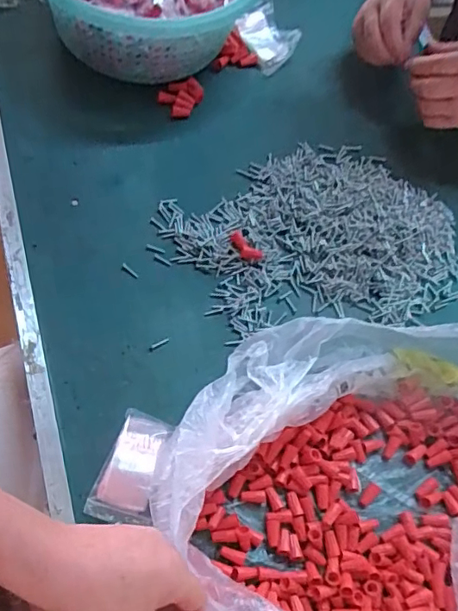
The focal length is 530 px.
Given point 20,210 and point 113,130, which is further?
point 113,130

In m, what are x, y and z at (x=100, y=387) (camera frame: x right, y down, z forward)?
(-0.124, 0.079, 0.490)

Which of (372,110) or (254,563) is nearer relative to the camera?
(254,563)

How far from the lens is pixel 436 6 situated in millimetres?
1008

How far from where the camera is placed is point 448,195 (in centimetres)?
71.4

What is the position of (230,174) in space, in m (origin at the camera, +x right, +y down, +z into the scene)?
(-0.004, -0.140, 0.635)

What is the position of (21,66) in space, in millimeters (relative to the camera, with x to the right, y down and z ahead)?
(-256, -283, 663)

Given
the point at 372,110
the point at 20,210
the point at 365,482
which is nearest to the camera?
the point at 365,482

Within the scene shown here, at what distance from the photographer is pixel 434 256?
64.7 cm

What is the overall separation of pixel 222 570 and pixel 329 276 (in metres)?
0.33

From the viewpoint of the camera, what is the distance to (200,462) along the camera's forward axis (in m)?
0.39

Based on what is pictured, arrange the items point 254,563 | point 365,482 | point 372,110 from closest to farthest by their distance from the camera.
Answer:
point 254,563
point 365,482
point 372,110

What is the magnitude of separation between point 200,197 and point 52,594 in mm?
450

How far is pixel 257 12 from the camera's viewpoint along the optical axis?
75.8 centimetres

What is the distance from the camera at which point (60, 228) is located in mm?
572

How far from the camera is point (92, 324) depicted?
527mm

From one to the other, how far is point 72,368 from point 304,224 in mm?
303

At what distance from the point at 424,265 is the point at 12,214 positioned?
0.45 m

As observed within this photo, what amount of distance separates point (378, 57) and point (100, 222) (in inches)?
15.35

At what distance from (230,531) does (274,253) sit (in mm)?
301

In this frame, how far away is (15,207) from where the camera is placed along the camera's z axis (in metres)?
0.56

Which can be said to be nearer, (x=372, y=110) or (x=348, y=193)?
(x=348, y=193)

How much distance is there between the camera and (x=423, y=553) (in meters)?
0.48
